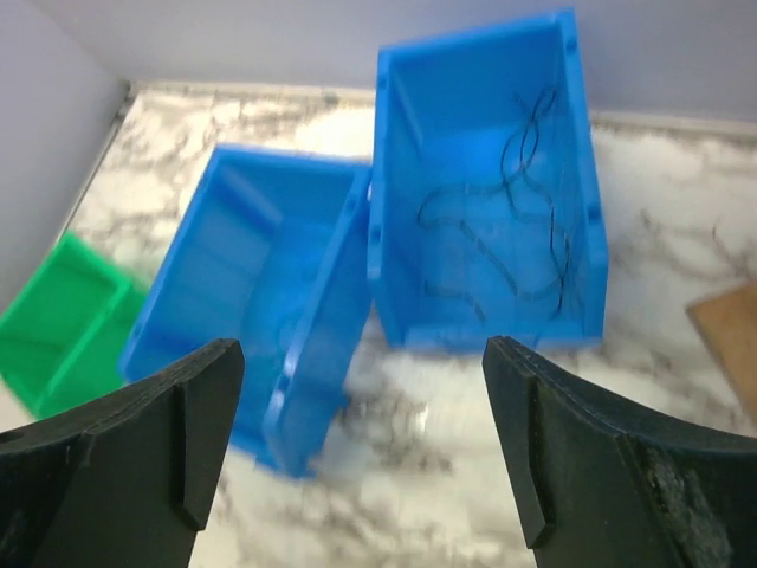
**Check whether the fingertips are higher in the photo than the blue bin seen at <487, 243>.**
No.

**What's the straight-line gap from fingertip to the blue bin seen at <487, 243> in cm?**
About 28.9 cm straight-line.

